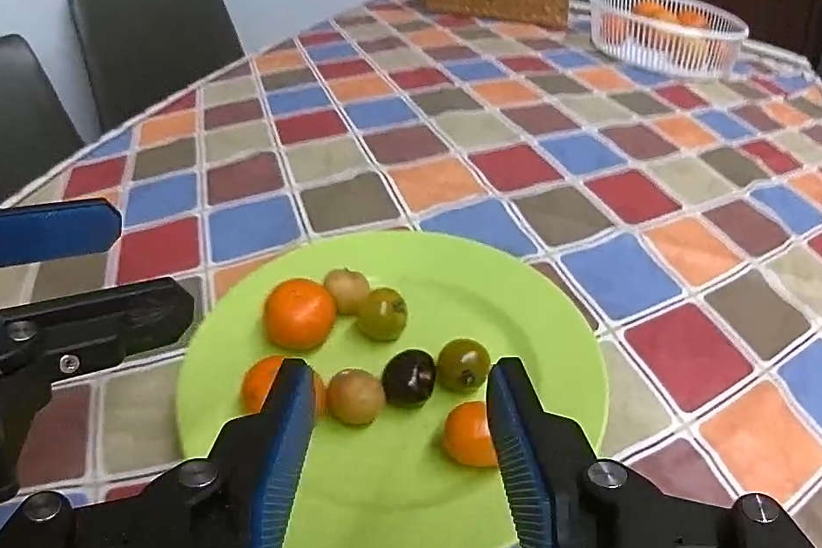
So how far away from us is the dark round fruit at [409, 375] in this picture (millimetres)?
252mm
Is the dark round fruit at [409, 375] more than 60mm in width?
no
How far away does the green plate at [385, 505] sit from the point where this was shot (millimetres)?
212mm
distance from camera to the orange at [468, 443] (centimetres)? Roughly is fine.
22cm
